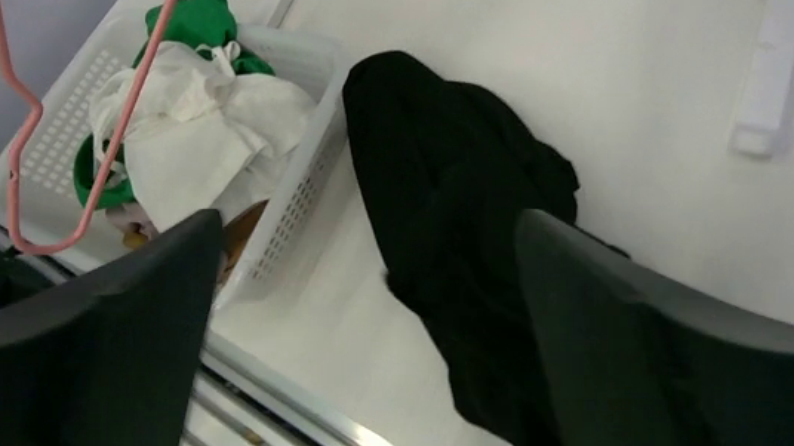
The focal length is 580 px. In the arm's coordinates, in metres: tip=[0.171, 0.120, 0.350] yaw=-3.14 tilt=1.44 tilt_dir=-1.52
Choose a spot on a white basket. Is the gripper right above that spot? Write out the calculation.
White basket: at (308, 60)
Spot straight below the gripper: (543, 404)
Gap right in the image ≈ -0.157 m
Gap up in the image ≈ 0.290 m
Image right, in the arm's axes = (cos(yaw), sin(yaw)) = (cos(-3.14), sin(-3.14)) = (-1.000, -0.002)
Image up, in the arm's axes = (-sin(yaw), cos(yaw)) = (0.002, -1.000)
Move = gap right × image right + gap up × image up = -0.157 × (-1.000, -0.002) + 0.290 × (0.002, -1.000) = (0.158, -0.290) m
Target = tip + move = (0.171, 0.120) + (0.158, -0.290) = (0.329, -0.170) m
Distance to move = √(0.158² + (-0.290)²) = 0.330 m
Lined up (within 0.02 m)? 0.330 ≥ 0.02, so no
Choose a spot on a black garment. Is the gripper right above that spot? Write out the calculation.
Black garment: at (451, 166)
Spot straight below the gripper: (543, 404)
Gap right in the image ≈ -0.046 m
Gap up in the image ≈ 0.189 m
Image right, in the arm's axes = (cos(yaw), sin(yaw)) = (cos(-3.14), sin(-3.14)) = (-1.000, -0.002)
Image up, in the arm's axes = (-sin(yaw), cos(yaw)) = (0.002, -1.000)
Move = gap right × image right + gap up × image up = -0.046 × (-1.000, -0.002) + 0.189 × (0.002, -1.000) = (0.046, -0.189) m
Target = tip + move = (0.171, 0.120) + (0.046, -0.189) = (0.217, -0.069) m
Distance to move = √(0.046² + (-0.189)²) = 0.195 m
Lined up (within 0.02 m)? 0.195 ≥ 0.02, so no
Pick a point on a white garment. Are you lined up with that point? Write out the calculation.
White garment: at (214, 134)
Spot straight below the gripper: (543, 404)
Gap right in the image ≈ -0.222 m
Gap up in the image ≈ 0.203 m
Image right, in the arm's axes = (cos(yaw), sin(yaw)) = (cos(-3.14), sin(-3.14)) = (-1.000, -0.002)
Image up, in the arm's axes = (-sin(yaw), cos(yaw)) = (0.002, -1.000)
Move = gap right × image right + gap up × image up = -0.222 × (-1.000, -0.002) + 0.203 × (0.002, -1.000) = (0.222, -0.203) m
Target = tip + move = (0.171, 0.120) + (0.222, -0.203) = (0.393, -0.083) m
Distance to move = √(0.222² + (-0.203)²) = 0.301 m
Lined up (within 0.02 m)? 0.301 ≥ 0.02, so no
